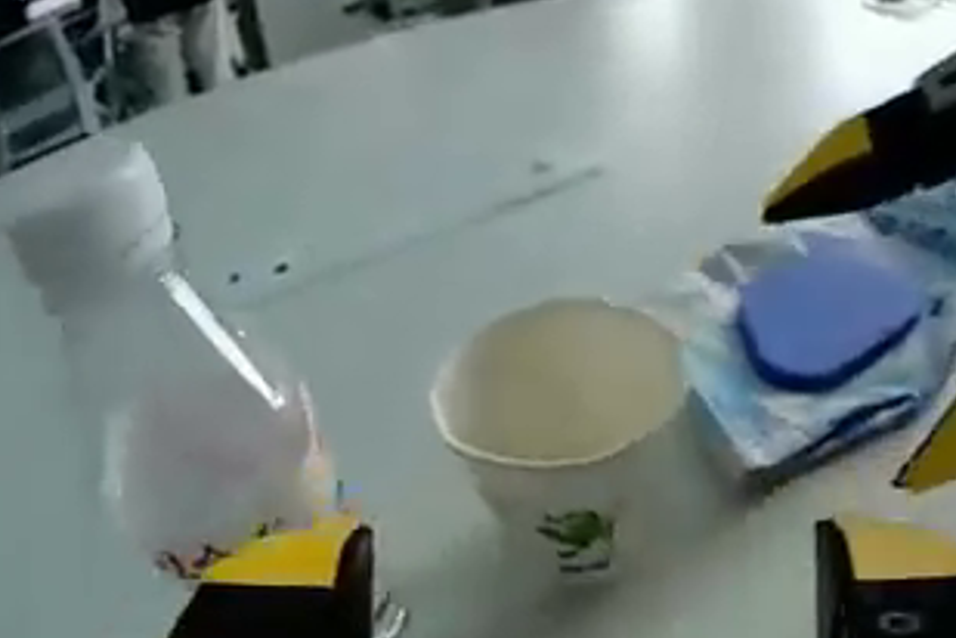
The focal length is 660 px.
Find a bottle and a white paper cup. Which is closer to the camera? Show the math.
Bottle: at (211, 463), depth ≈ 10.9 cm
White paper cup: at (561, 404), depth ≈ 20.8 cm
Compare the depths: 10.9 < 20.8
Answer: bottle
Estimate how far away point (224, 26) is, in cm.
229.1
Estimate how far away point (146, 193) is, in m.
0.097
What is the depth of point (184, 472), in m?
0.106
